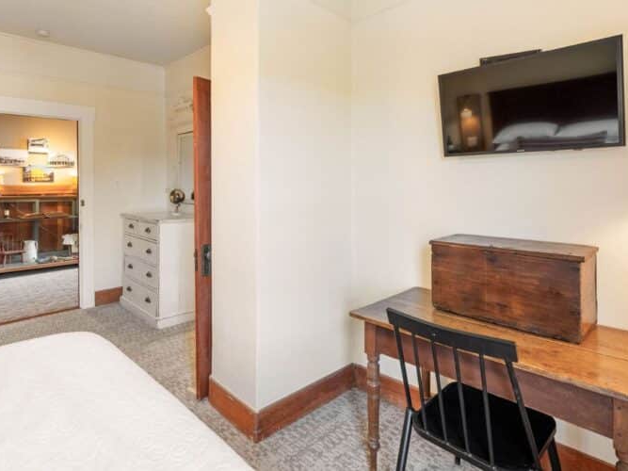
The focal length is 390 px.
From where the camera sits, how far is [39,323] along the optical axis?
368 centimetres

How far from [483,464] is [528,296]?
1.97 feet

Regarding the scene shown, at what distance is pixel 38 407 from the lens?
102cm

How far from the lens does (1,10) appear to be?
9.90ft

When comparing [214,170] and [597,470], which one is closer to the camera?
[597,470]

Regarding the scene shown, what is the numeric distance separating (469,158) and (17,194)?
695 centimetres

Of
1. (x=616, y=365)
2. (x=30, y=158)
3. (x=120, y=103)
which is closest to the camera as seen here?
(x=616, y=365)

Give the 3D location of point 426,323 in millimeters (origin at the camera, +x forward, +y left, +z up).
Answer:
(1260, -363, -285)

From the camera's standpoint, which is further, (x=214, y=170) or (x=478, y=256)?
(x=214, y=170)

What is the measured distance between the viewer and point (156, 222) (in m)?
3.47

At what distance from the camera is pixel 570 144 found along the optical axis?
60.8 inches

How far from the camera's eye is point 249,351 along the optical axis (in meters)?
2.02

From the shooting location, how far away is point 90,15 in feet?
10.1

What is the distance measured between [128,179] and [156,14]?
1.86 meters

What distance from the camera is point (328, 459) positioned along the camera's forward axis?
1.85 metres

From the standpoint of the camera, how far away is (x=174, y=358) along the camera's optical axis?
2937mm

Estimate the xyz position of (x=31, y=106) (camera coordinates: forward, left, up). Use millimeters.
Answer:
(3625, 2656, 1208)

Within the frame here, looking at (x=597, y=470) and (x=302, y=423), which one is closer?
(x=597, y=470)

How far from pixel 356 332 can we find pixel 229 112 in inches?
60.9

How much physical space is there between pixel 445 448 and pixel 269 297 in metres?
1.04

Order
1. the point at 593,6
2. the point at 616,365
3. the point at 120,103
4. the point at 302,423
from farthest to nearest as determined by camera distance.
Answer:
the point at 120,103
the point at 302,423
the point at 593,6
the point at 616,365

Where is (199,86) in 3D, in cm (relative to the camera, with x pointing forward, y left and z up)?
(225, 67, 87)

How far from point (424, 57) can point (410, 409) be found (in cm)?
173
